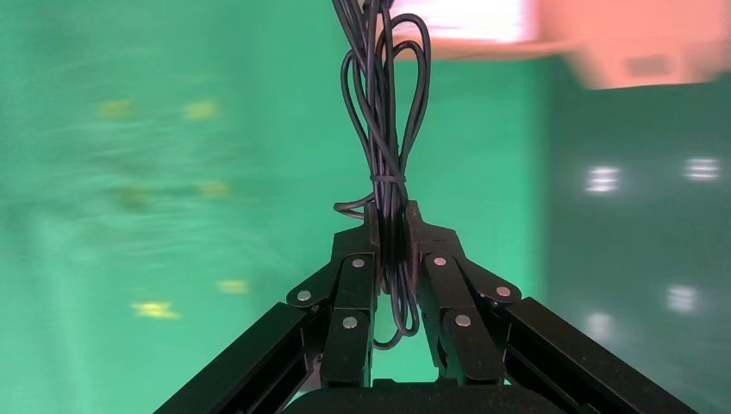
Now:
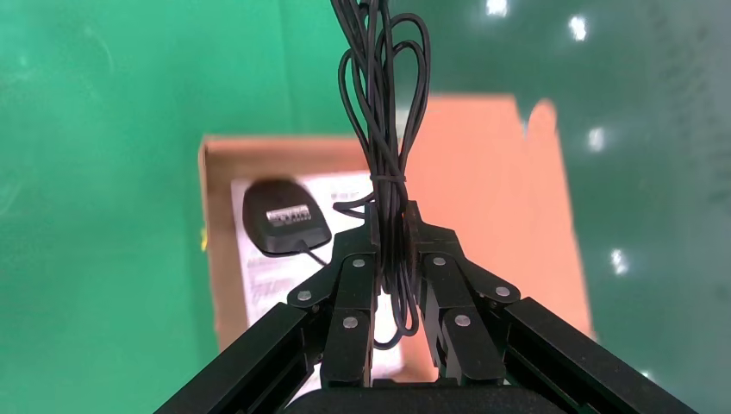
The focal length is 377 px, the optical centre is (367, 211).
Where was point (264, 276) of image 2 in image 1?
out of view
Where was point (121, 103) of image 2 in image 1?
out of view
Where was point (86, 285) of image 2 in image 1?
out of view
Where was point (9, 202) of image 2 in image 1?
out of view
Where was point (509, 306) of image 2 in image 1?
on the gripper
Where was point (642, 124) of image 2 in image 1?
out of view
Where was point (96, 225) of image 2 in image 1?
out of view
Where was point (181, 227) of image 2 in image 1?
out of view
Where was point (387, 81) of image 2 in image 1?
on the gripper
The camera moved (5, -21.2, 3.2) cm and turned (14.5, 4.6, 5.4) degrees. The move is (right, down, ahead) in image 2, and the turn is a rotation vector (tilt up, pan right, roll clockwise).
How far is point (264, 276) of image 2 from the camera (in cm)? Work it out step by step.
Match in image 1: out of view, so can't triangulate
Estimated depth: about 33.3 cm
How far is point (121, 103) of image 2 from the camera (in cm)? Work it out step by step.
Match in image 1: out of view, so can't triangulate
Estimated depth: about 29.8 cm
